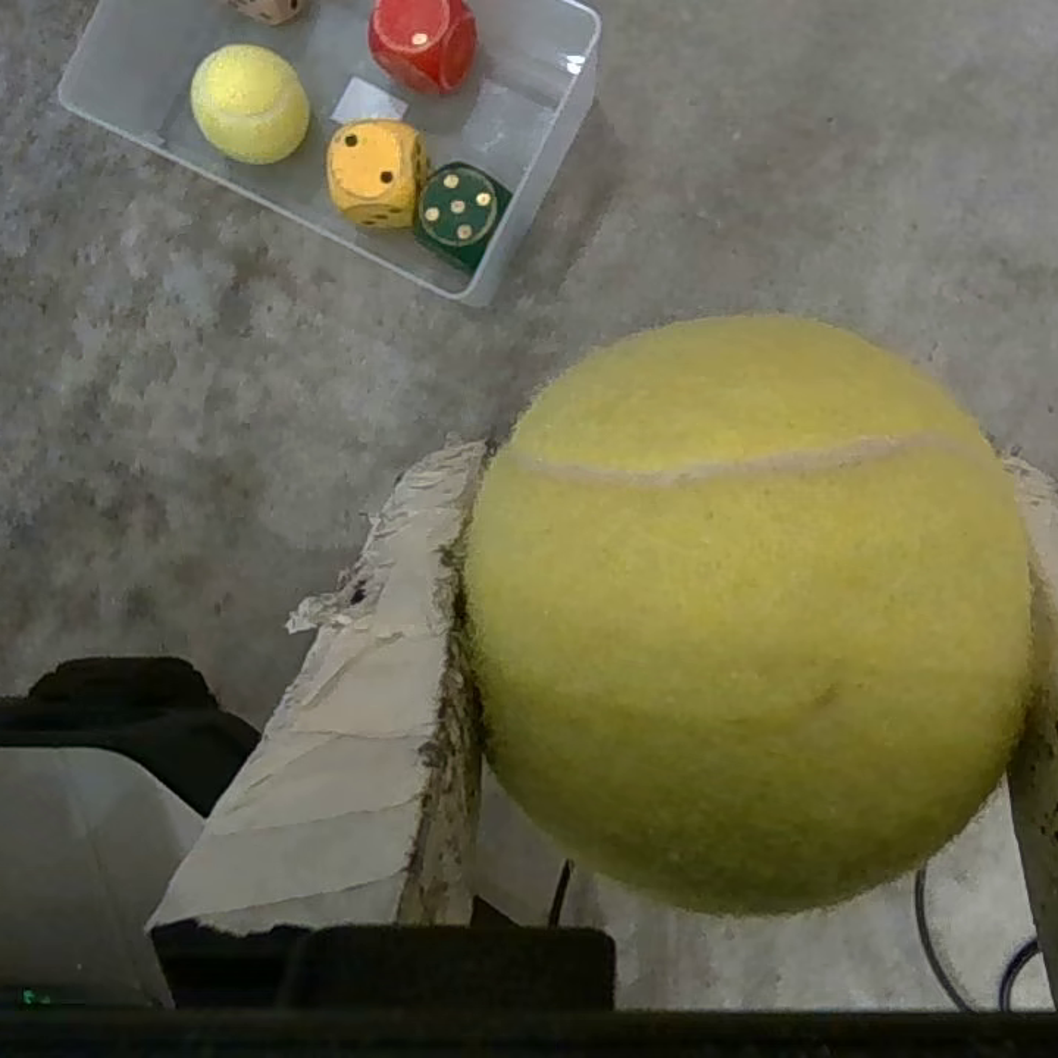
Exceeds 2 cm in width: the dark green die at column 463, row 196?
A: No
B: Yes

B

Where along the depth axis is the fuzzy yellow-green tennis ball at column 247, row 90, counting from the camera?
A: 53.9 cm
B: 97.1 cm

A

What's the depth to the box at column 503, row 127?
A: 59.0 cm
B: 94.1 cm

A

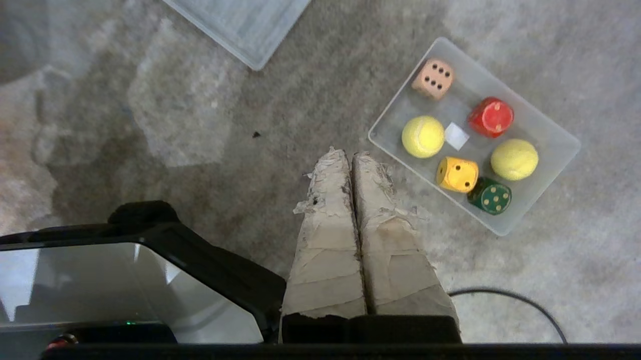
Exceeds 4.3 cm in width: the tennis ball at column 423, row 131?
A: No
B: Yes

B

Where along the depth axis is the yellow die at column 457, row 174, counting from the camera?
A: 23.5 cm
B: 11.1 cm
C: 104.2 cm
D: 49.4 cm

D

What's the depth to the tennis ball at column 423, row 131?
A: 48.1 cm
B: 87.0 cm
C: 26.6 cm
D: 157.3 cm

A

